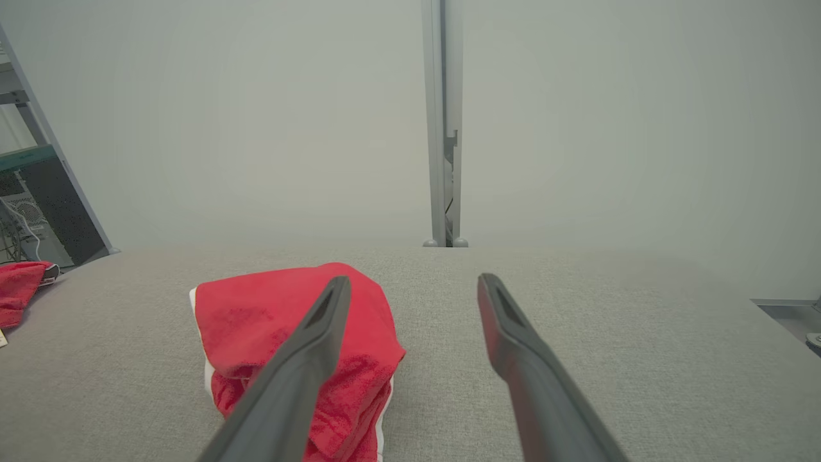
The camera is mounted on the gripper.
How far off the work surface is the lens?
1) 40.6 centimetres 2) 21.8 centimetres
2

